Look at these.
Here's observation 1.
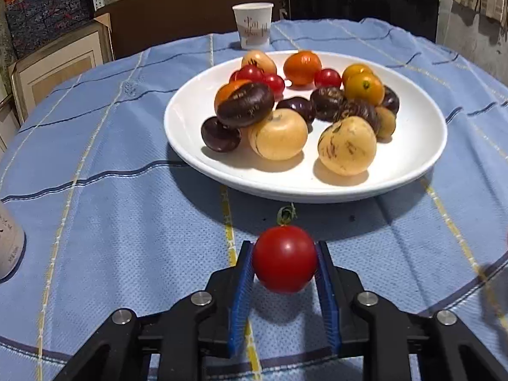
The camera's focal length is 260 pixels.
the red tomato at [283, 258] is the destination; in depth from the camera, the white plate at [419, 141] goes closer
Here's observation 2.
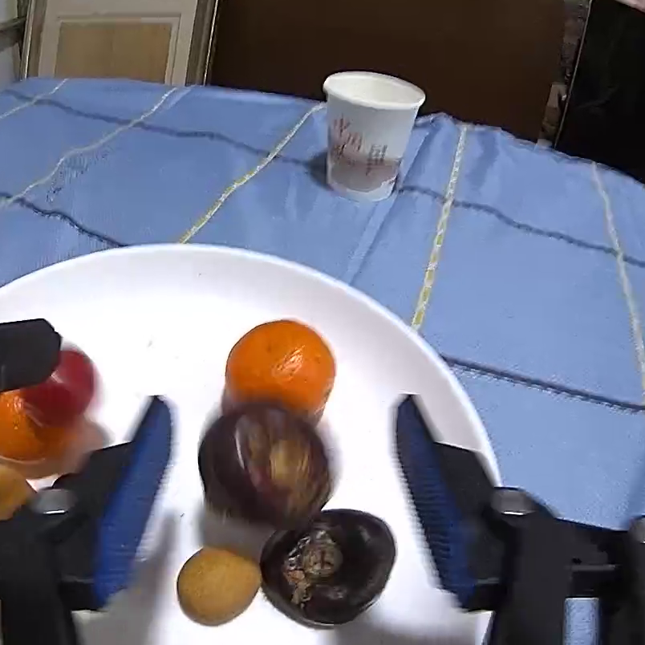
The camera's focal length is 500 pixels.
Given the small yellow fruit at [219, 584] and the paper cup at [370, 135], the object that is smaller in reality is the small yellow fruit.
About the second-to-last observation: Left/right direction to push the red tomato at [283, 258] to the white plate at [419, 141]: right.
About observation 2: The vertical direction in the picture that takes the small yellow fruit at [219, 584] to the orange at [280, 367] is up.
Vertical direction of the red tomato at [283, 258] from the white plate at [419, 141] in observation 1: down
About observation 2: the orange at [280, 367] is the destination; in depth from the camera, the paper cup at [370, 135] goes closer
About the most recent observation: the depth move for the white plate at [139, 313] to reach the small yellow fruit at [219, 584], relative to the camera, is closer
